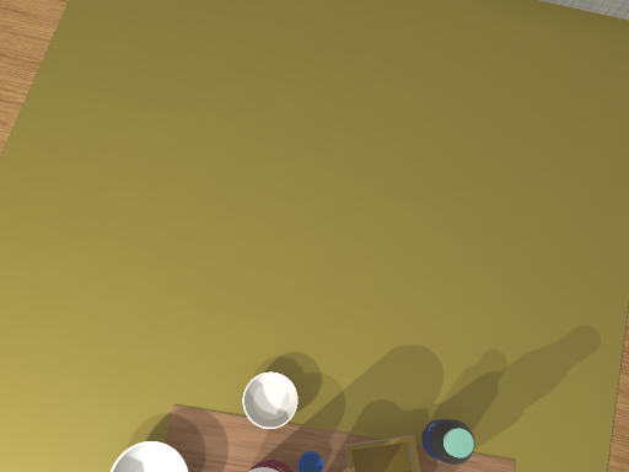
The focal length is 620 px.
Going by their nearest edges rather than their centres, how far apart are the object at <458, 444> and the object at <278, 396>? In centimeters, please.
15.7 centimeters.
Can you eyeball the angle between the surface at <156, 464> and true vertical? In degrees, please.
87 degrees.
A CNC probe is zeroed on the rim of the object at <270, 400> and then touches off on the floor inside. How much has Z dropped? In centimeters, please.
1.9 centimeters.
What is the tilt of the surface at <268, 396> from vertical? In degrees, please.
90 degrees.
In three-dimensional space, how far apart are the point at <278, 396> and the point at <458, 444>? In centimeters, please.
23.0 centimeters.
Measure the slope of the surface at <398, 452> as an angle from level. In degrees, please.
0 degrees.
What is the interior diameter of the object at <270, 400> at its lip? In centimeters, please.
6.3 centimeters.
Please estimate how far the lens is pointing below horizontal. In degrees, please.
74 degrees.
